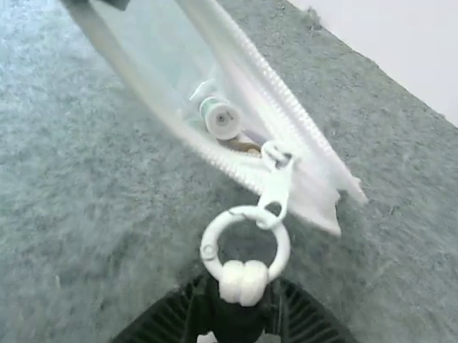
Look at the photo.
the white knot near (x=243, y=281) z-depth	4.5in
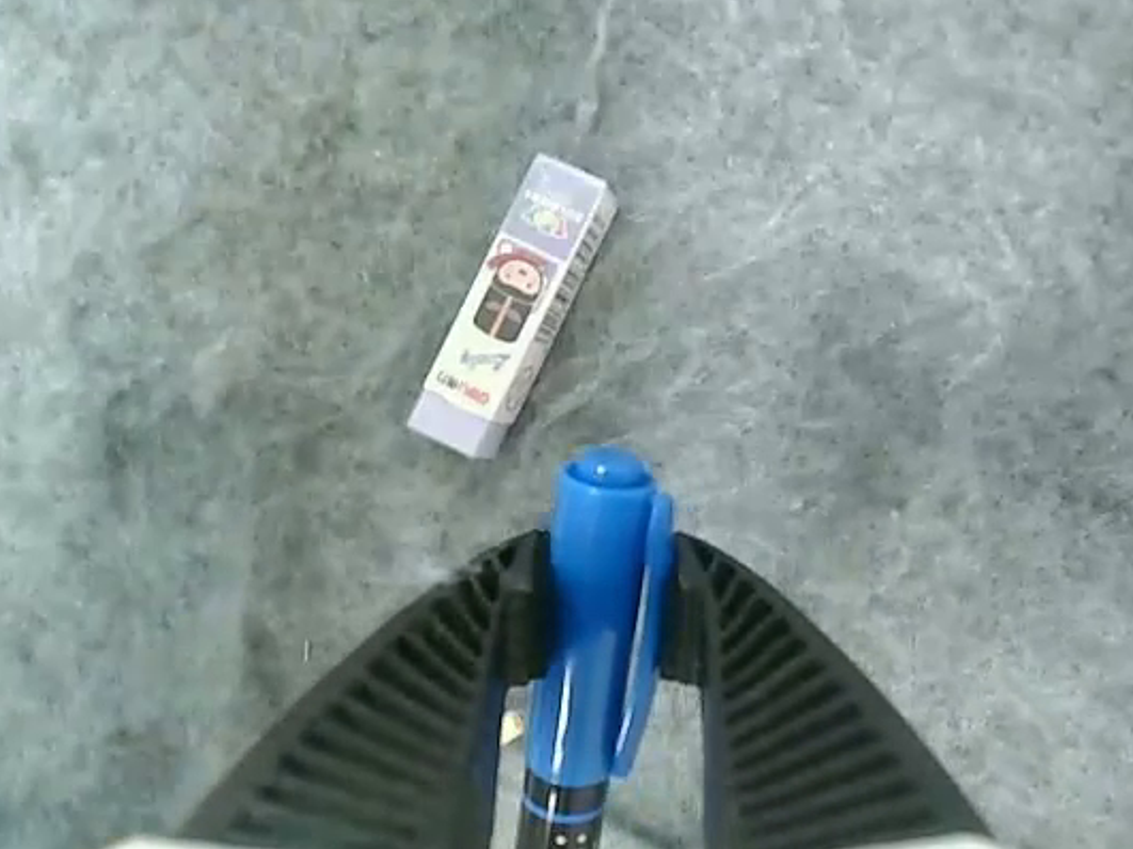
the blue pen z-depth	4.8in
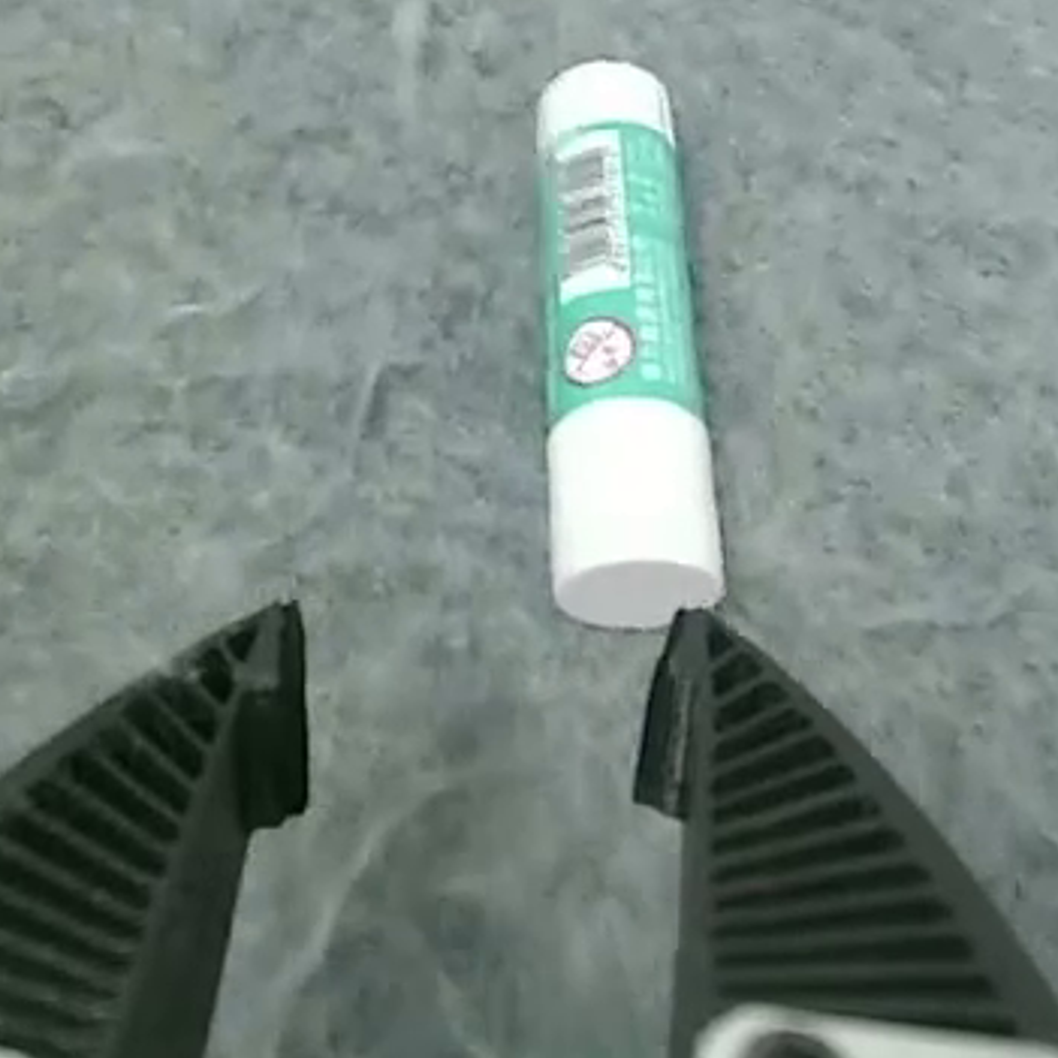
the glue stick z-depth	8.5in
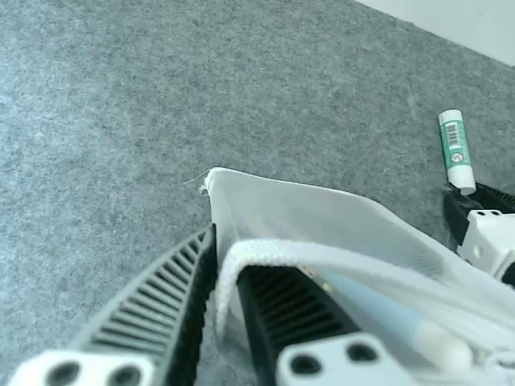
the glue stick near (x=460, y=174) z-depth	14.4in
